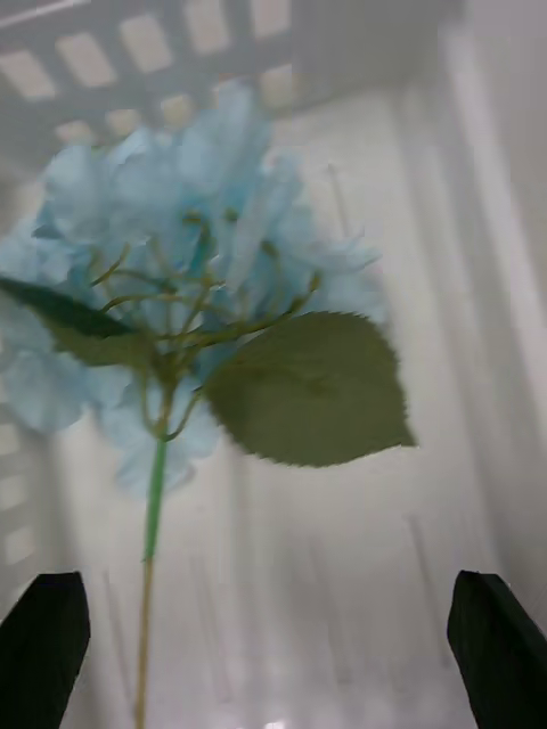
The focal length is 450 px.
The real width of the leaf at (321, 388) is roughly 9 centimetres.
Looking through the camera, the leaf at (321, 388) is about 23 centimetres away.
